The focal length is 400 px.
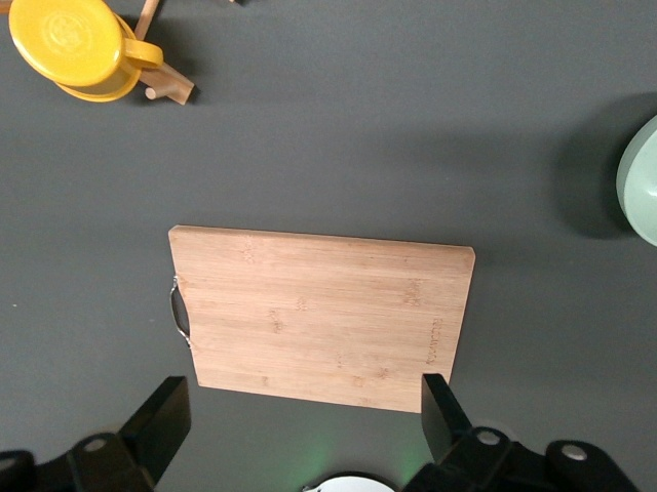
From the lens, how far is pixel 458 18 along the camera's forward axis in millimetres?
323

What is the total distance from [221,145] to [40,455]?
2.266 feet

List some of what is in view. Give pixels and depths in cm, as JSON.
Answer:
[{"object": "round mint-green bowl", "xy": [642, 180], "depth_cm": 35.2}, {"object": "bamboo board", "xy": [320, 316], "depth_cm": 46.2}]

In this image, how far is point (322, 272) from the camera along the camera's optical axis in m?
0.435

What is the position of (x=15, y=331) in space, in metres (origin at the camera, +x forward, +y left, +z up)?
(0.566, 0.453, -0.117)

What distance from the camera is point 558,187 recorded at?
1.226 ft

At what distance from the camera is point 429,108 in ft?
1.174

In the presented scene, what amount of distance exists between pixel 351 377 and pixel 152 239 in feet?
0.963

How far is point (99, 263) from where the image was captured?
49.0 cm

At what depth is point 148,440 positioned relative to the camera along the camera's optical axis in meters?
0.119

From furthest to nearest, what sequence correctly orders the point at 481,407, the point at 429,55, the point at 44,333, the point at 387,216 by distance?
the point at 44,333 > the point at 481,407 > the point at 387,216 > the point at 429,55

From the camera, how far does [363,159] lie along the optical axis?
38.7 cm

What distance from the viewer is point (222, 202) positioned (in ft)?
1.405

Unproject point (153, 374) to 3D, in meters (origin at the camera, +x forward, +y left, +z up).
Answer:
(0.566, 0.255, -0.178)

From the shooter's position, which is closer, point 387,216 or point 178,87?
point 178,87

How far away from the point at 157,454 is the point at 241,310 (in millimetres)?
355

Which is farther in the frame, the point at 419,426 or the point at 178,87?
the point at 419,426

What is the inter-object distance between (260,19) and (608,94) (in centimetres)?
30.4
